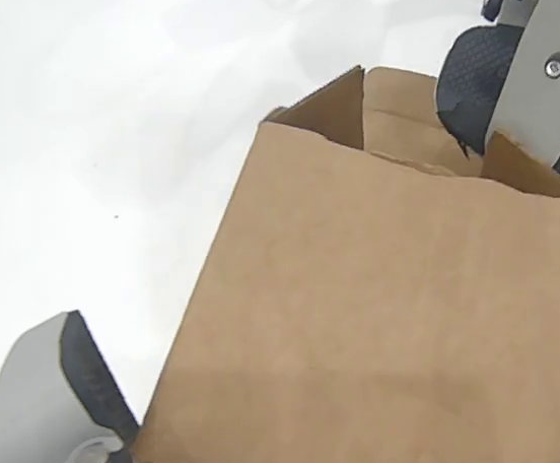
**how far past the point at (513, 255) is the point at (0, 248), depth-wise
Options: 0.176 meters | 0.114 meters | 0.272 meters | 0.074 meters**
0.114 meters

**how far past the point at (175, 383) is the point at (204, 248), depth-wise
Options: 0.105 meters | 0.050 meters**
0.105 meters

**how far past the point at (302, 453) is the point at (112, 262), depth-wise
Options: 0.060 meters | 0.118 meters | 0.232 meters**
0.118 meters

